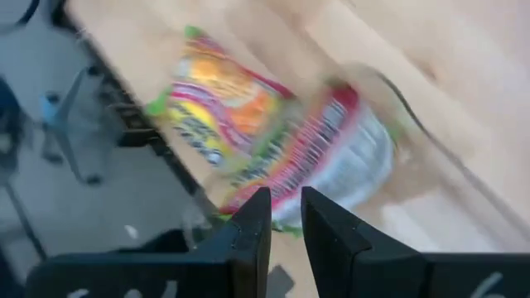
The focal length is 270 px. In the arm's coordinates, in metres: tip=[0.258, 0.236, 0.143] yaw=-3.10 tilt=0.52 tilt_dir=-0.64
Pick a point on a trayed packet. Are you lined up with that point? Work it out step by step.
Trayed packet: at (332, 157)
Going straight down, the gripper lands at: (323, 175)
Gap right in the image ≈ 0.005 m
Gap up in the image ≈ 0.012 m
Image right, in the arm's axes = (cos(yaw), sin(yaw)) = (cos(-3.10), sin(-3.10)) = (-0.999, -0.042)
Image up, in the arm's axes = (-sin(yaw), cos(yaw)) = (0.042, -0.999)
Move = gap right × image right + gap up × image up = 0.005 × (-0.999, -0.042) + 0.012 × (0.042, -0.999) = (-0.004, -0.012) m
Goal = tip + move = (0.258, 0.236) + (-0.004, -0.012) = (0.254, 0.224) m
Length of the move = √((-0.004)² + (-0.012)²) = 0.013 m
Lined up (within 0.02 m)? 0.013 < 0.02, so yes
